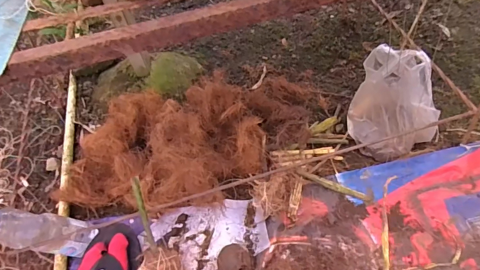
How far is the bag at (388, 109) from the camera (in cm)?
76.6
